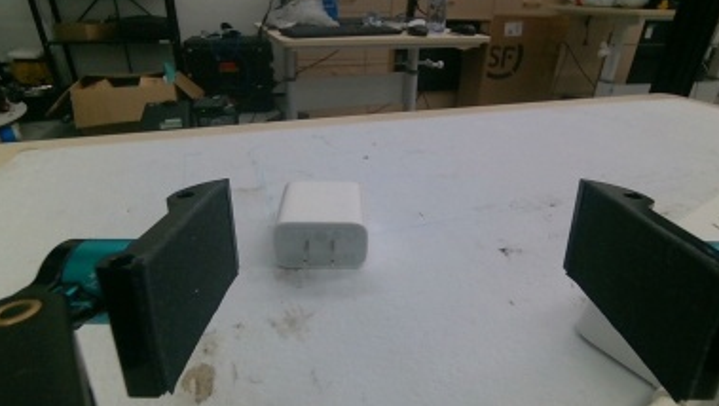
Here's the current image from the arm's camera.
Pixel (480, 312) lies at roughly 19.0 centimetres from the camera.
The 3D distance between pixel (480, 312) and pixel (490, 338) comes to 1.6 centimetres.
Pixel (260, 110) and pixel (435, 177) are 264.5 centimetres apart.
The real-world distance between pixel (706, 369) and pixel (101, 145) is approximately 42.0 centimetres.
Between pixel (672, 251) and pixel (260, 110), the more distant from the lens is pixel (260, 110).
From the camera's viewpoint, the farther of pixel (490, 338) and pixel (101, 145) is pixel (101, 145).
